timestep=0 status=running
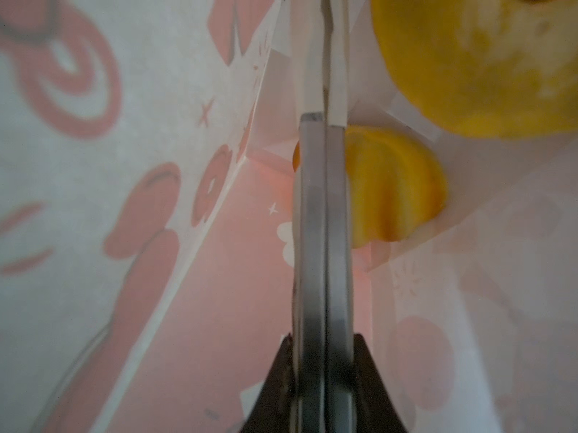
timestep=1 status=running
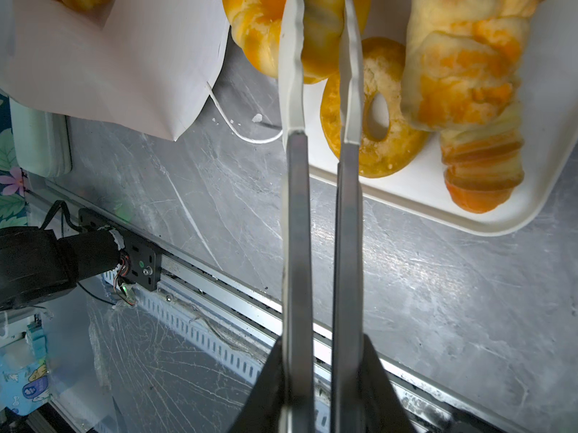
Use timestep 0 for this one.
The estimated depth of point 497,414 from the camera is 12 centimetres.
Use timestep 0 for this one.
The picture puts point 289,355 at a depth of 8 centimetres.
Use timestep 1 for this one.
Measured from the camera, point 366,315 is 25 centimetres away.
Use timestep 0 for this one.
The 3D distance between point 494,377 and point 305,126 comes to 16 centimetres.
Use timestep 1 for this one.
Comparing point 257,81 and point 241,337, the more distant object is point 241,337.
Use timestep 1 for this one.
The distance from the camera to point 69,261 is 36 centimetres.
